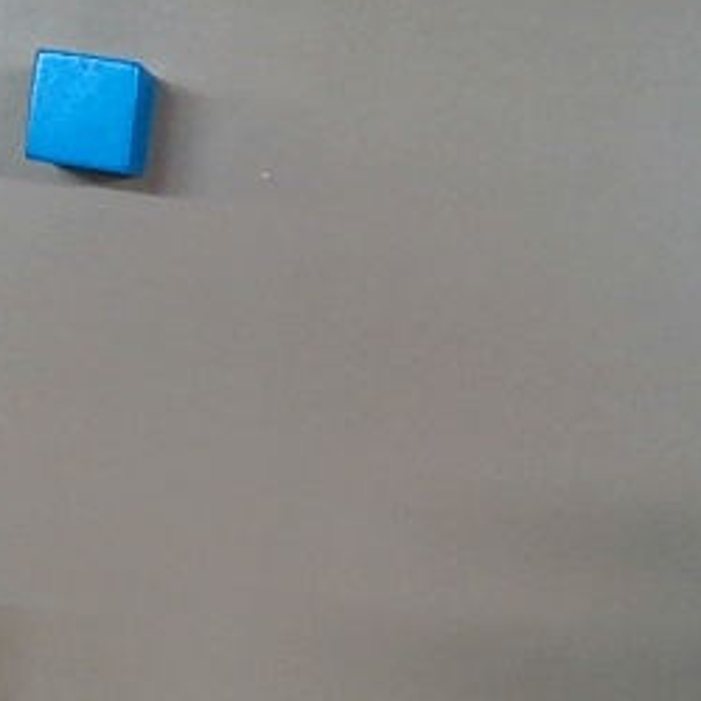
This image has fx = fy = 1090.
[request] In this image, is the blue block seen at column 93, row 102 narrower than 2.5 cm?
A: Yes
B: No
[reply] B
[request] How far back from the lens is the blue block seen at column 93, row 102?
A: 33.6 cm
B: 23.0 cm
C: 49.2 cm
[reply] C
